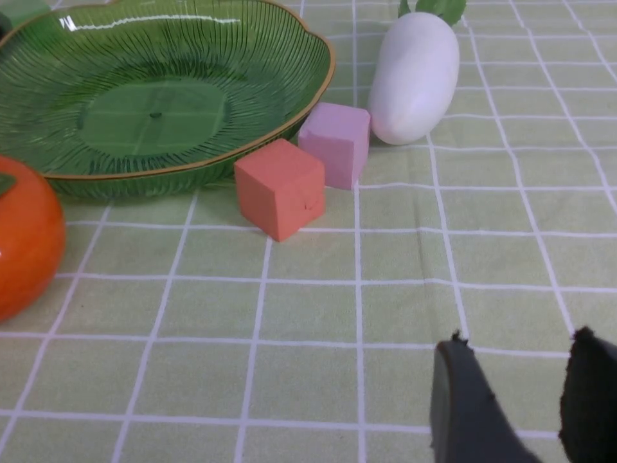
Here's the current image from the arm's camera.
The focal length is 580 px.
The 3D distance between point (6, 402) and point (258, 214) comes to 148 millimeters.
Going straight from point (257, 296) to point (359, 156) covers 109 millimeters.
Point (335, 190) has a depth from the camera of 347 millimeters.
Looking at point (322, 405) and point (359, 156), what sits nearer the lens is point (322, 405).
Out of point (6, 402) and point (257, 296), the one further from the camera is point (257, 296).
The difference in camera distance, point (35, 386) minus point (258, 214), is -67 millimeters.
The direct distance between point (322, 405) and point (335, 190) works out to 144 millimeters.
